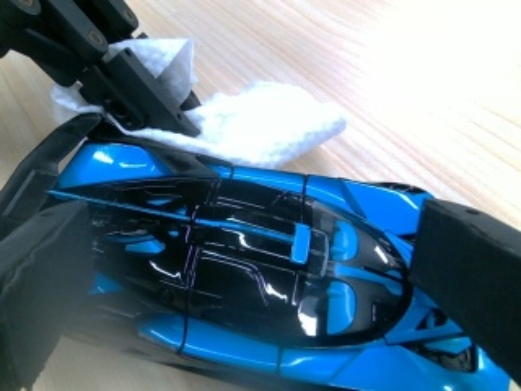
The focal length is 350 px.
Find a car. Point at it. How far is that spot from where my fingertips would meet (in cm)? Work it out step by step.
Where the fingertips would meet: at (246, 222), depth: about 11.2 cm
Car: at (251, 261), depth: about 8.8 cm
Ahead = object depth - fingertip depth = 8.8 - 11.2 = -2.4 cm
Right of the fingertips: about -0.1 cm
Down from the fingertips: about 0.8 cm
Distance = sqrt(ahead^2 + right^2 + down^2) = sqrt((-2.4)^2 + (-0.1)^2 + 0.8^2) = 2.5 cm
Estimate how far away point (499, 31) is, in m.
0.201
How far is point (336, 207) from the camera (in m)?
0.107
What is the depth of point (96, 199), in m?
0.104
